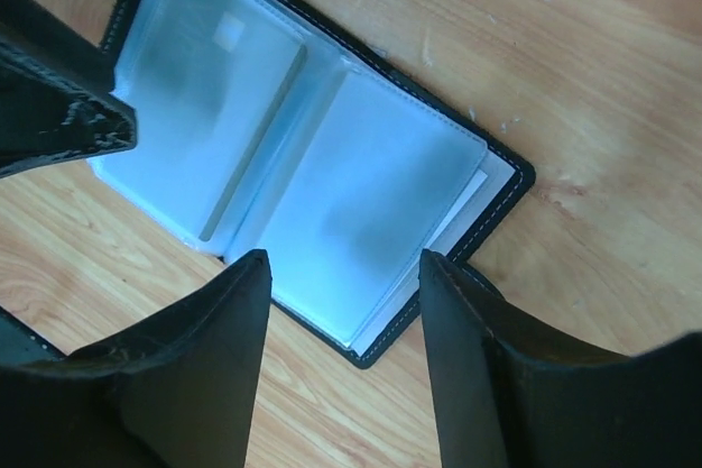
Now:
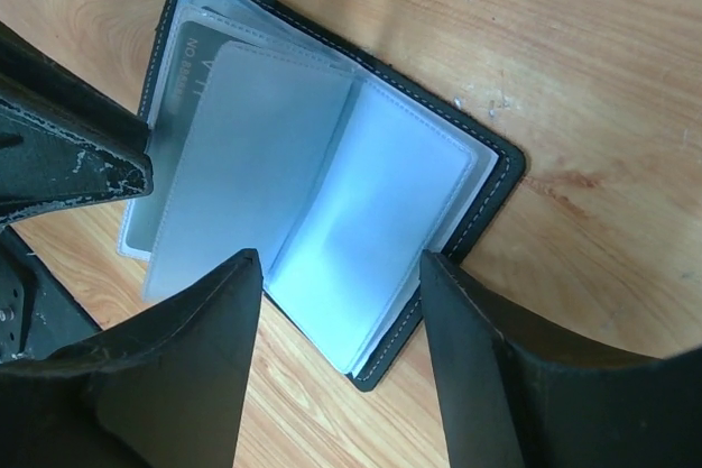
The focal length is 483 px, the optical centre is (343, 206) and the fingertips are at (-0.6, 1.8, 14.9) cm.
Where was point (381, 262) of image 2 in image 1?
[386, 252]
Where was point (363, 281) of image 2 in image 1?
[365, 268]
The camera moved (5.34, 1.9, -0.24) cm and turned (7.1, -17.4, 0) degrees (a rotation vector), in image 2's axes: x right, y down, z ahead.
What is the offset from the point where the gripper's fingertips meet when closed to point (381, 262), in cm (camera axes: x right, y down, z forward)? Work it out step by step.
Match in image 1: (386, 252)
Lens distortion: small
With the camera's turn undone = (386, 252) rotated by (-7.1, 17.4, 0) degrees = (546, 320)
Parallax in x = 546 - 381 = 165 px
Pixels from centre = 546 - 343 = 203 px
Depth = (focal length * move right - pixels from centre * move ahead) / parallax = (483 * 5.34 - 203 * (-0.24)) / 165 = (2579.22 - (-48.72)) / 165 = 2627.94 / 165 = 15.9 cm
Right of the camera = (x - centre x) * depth / focal length = (381 - 343) * 15.9 / 483 = 1.3 cm
Down from the camera = (y - centre y) * depth / focal length = (262 - 206) * 15.9 / 483 = 1.8 cm
Offset = (right, down, depth) - fingertips = (1.3, 1.8, 15.9) - (-0.6, 1.8, 14.9) = (1.9, 0.0, 1.0) cm
Between the fingers? maybe
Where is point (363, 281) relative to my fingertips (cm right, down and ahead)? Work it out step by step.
Match in image 1: (365, 268)
Lens distortion: small
With the camera's turn undone = (365, 268) rotated by (-7.1, 17.4, 0) degrees = (522, 337)
Parallax in x = 522 - 363 = 159 px
Pixels from centre = 522 - 343 = 179 px
Depth = (focal length * move right - pixels from centre * move ahead) / parallax = (483 * 5.34 - 179 * (-0.24)) / 159 = (2579.22 - (-42.96)) / 159 = 2622.18 / 159 = 16.5 cm
Right of the camera = (x - centre x) * depth / focal length = (363 - 343) * 16.5 / 483 = 0.7 cm
Down from the camera = (y - centre y) * depth / focal length = (281 - 206) * 16.5 / 483 = 2.6 cm
Offset = (right, down, depth) - fingertips = (0.7, 2.6, 16.5) - (-0.6, 1.8, 14.9) = (1.3, 0.8, 1.6) cm
Between the fingers? maybe
